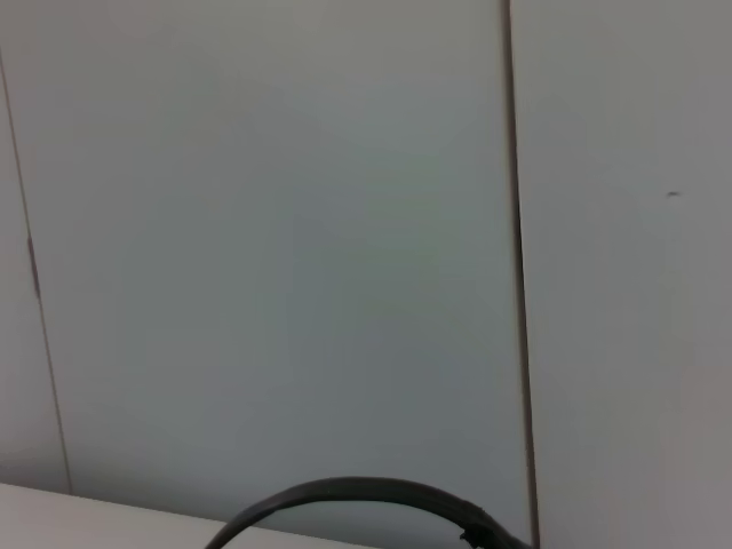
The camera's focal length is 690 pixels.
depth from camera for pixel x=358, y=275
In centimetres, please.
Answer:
It's about 43.6 cm away.
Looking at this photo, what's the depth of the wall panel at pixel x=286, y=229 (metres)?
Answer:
It's roughly 0.453 m from the lens.
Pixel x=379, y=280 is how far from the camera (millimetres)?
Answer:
About 430 mm from the camera.
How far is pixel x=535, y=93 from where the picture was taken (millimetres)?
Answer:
Roughly 363 mm.
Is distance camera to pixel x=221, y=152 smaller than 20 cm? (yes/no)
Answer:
No
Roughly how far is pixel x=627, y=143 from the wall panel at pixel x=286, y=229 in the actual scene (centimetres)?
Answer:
Somewhere around 21.5 cm.
